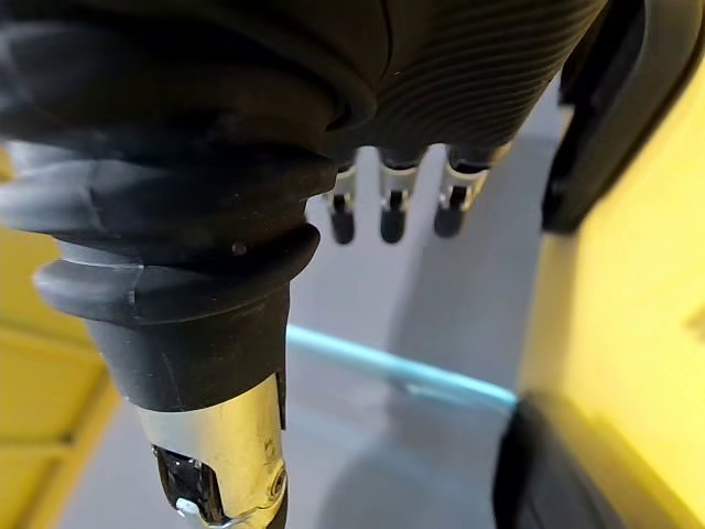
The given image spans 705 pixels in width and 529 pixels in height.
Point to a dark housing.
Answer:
[600,110]

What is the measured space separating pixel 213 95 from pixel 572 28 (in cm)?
6.7

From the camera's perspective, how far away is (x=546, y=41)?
0.063 m

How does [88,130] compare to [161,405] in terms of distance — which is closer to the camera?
[88,130]

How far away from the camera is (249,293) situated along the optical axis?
0.216ft

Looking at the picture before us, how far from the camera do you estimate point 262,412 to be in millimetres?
89

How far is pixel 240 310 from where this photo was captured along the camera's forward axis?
0.071 m

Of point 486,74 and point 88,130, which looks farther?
point 486,74

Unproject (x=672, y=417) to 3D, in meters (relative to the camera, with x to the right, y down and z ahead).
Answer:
(0.172, 0.073, 0.170)

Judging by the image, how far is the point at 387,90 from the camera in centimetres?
7.1

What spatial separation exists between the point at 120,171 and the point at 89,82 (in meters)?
0.013

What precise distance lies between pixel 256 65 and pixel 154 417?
0.077 metres

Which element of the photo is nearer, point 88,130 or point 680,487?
point 88,130

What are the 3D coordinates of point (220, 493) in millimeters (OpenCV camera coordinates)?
(-32, 56, 87)

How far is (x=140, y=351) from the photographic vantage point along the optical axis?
0.068 metres

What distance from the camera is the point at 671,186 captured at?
208 millimetres

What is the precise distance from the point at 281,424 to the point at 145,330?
58 mm

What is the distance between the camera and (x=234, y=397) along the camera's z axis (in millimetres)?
81
